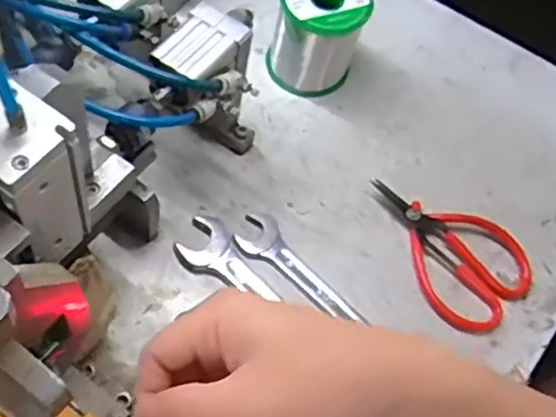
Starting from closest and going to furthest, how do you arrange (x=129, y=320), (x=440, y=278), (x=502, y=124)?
(x=129, y=320) < (x=440, y=278) < (x=502, y=124)

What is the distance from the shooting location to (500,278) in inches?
20.09

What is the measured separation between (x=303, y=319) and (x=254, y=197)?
242 millimetres

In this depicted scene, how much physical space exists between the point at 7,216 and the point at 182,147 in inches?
9.49

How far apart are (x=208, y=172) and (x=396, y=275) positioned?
0.161m

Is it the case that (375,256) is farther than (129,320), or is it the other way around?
(375,256)

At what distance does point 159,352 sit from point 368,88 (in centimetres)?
37.2

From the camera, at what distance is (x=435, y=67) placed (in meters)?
0.620

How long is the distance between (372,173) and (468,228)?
0.082 metres

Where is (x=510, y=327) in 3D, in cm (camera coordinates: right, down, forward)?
(16.0, 8.5, 49.2)

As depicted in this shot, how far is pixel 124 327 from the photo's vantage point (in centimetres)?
44.3

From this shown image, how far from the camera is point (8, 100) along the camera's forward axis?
0.274 metres

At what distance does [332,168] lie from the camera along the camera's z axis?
546 mm

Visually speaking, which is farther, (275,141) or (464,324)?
(275,141)

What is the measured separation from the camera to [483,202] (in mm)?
558

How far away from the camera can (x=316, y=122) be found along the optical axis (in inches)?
22.33

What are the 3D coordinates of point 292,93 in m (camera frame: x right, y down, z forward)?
(0.009, -0.093, 0.571)

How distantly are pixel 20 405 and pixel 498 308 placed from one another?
1.162 ft

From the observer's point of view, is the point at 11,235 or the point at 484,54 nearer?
the point at 11,235

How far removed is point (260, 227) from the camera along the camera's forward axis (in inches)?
19.67

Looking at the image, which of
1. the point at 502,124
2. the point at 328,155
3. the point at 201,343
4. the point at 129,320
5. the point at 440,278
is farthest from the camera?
the point at 502,124

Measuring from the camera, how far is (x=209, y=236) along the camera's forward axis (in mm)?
488

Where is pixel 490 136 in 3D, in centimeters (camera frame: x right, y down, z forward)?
(17.2, -5.8, 59.5)
